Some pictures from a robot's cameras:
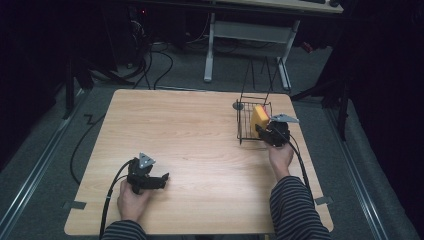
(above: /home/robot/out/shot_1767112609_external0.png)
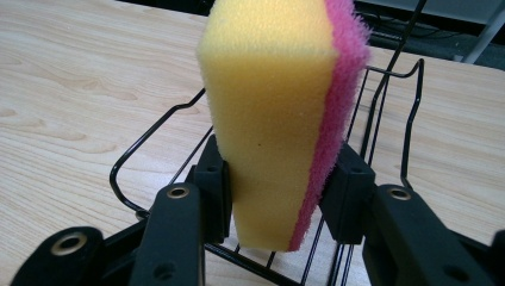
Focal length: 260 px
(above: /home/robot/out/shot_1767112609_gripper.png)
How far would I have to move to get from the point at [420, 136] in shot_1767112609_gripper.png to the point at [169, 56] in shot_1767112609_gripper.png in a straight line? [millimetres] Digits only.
270
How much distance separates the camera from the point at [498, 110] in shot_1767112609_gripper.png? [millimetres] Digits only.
241
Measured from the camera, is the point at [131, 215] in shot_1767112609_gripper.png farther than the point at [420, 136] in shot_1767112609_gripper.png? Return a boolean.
false
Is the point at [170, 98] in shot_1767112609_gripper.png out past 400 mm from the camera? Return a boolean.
false
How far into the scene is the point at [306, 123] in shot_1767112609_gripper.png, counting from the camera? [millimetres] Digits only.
61
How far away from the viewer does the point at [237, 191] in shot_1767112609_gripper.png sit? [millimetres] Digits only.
84
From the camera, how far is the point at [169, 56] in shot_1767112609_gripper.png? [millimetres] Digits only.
299
